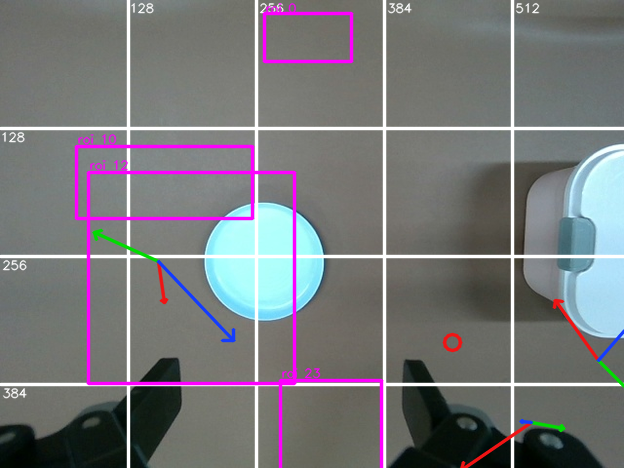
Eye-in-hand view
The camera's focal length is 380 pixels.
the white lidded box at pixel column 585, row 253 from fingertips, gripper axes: 0.34 metres right; 0.02 metres up; 0.29 metres forward.
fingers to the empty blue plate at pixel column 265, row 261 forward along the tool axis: 0.44 metres.
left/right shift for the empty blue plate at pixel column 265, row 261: 0.07 metres left.
